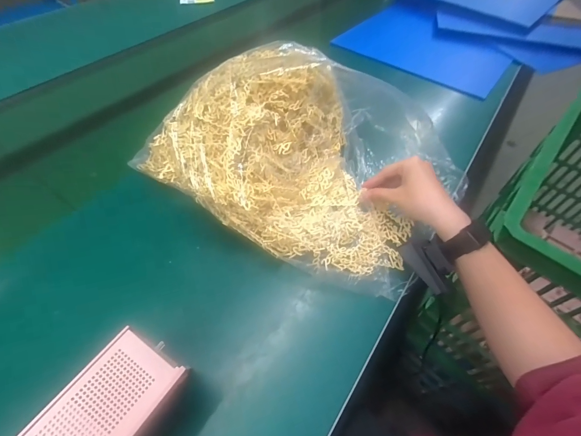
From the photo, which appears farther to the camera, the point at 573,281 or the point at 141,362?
the point at 573,281

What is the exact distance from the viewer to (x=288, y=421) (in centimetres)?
43.4

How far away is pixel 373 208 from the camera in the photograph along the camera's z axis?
42.7 cm

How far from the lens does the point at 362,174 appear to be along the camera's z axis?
47.0 cm

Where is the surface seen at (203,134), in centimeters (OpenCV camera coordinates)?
(-11.2, -10.8, 36.9)

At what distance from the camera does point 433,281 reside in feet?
1.086

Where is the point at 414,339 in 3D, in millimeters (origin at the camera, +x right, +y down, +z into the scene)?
(274, 267, 639)

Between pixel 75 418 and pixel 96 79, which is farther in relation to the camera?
pixel 96 79

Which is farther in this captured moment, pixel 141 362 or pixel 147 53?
pixel 147 53

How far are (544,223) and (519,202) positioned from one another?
51.1 cm

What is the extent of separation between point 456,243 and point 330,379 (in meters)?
0.276

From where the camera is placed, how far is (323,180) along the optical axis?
1.369 ft

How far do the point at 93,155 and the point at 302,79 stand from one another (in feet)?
1.395

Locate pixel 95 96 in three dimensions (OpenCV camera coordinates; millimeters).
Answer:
(-533, -334, 782)

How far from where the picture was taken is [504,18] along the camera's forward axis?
859mm

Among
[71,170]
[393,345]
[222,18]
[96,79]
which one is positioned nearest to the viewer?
[71,170]

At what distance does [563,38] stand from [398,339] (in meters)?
0.954

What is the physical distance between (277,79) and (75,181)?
40.8 centimetres

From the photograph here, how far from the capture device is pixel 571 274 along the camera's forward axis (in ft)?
1.010

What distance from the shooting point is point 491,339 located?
1.059 feet

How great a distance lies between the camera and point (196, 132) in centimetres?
37.2

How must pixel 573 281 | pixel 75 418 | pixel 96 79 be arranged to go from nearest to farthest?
pixel 75 418 < pixel 573 281 < pixel 96 79

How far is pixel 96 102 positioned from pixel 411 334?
39.28 inches
